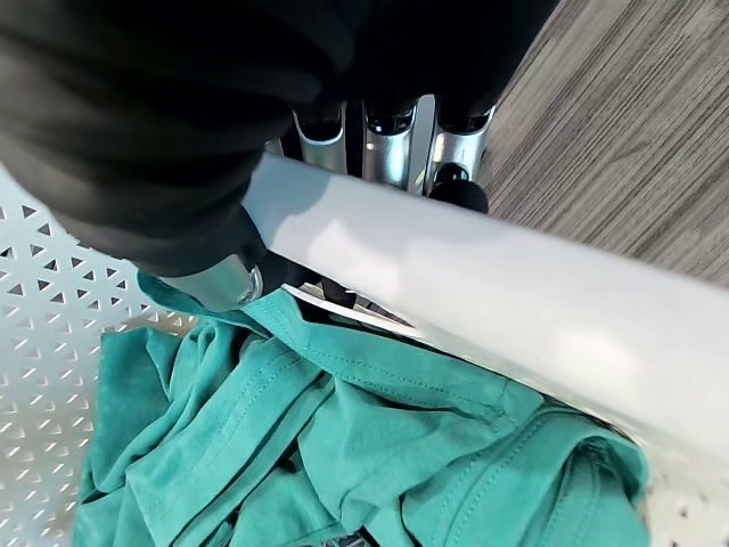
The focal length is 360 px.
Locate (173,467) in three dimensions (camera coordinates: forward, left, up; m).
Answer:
(0.155, 0.074, -0.076)

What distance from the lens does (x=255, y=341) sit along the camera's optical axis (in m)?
0.161

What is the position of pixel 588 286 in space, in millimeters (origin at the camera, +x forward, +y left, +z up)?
(67, -45, 1)

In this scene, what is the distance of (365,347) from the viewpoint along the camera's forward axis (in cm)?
12.9

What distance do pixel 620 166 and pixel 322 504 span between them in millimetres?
738

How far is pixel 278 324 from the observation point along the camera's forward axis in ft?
0.460

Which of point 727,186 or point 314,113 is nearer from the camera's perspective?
point 314,113

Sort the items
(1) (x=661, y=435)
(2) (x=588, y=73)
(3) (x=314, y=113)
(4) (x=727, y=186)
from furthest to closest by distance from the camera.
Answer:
1. (2) (x=588, y=73)
2. (4) (x=727, y=186)
3. (3) (x=314, y=113)
4. (1) (x=661, y=435)

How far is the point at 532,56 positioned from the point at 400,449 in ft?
2.996

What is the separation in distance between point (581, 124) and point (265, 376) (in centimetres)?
78.2

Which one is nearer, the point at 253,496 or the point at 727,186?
the point at 253,496

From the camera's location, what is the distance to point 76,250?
0.602 ft

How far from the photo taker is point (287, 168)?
9.4 cm

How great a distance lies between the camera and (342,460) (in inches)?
5.14

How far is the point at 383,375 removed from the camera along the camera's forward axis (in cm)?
12.9

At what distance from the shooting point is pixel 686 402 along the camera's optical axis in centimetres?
6.0

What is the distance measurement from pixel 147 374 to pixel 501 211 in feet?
2.454

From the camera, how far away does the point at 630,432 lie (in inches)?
3.24

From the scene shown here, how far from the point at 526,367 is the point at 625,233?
0.688 m

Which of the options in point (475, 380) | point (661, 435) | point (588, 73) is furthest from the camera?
point (588, 73)

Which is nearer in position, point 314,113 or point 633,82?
point 314,113

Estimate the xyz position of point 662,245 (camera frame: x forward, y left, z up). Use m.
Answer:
(0.567, -0.496, 0.071)

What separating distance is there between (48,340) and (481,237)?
0.743 feet
